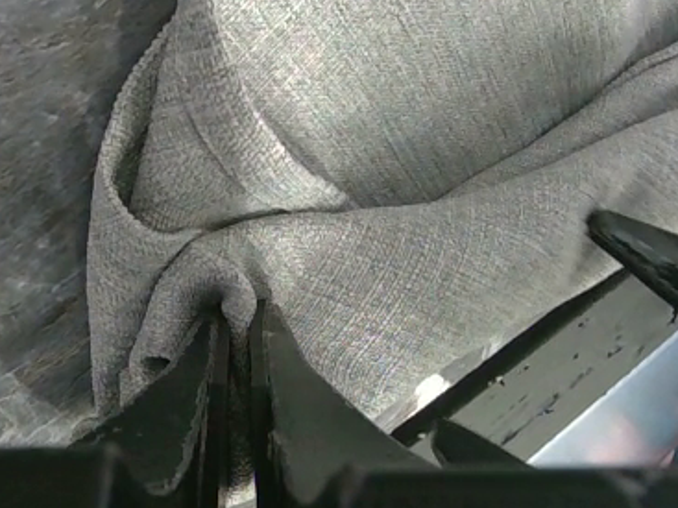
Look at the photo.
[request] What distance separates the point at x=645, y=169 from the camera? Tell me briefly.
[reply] Approximately 19.6 cm.
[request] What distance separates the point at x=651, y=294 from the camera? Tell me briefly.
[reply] Approximately 38.7 cm.
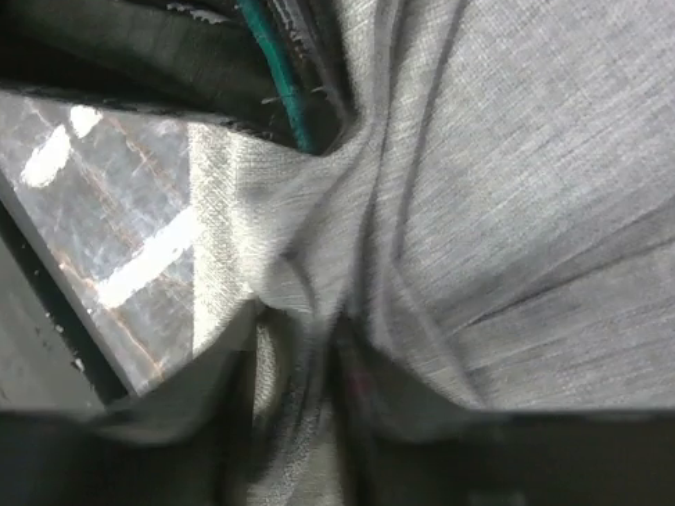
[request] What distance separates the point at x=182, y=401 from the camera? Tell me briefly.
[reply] Approximately 8.1 cm.
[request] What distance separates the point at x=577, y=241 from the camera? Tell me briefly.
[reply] Approximately 12.6 cm.
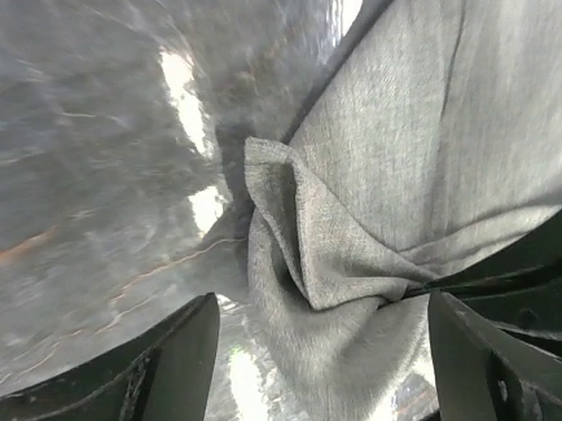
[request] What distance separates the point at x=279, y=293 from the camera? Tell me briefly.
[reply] Approximately 20.0 cm.
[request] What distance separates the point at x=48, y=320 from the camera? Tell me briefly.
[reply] Approximately 18.2 cm.
